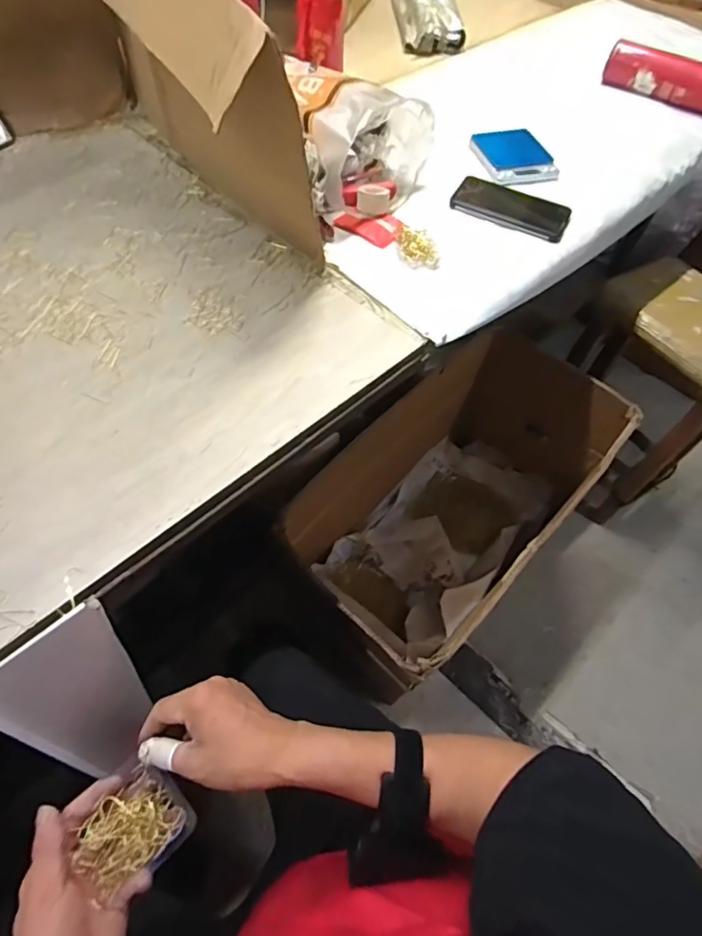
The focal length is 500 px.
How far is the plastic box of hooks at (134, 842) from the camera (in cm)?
38.2
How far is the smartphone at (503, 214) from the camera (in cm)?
72.6
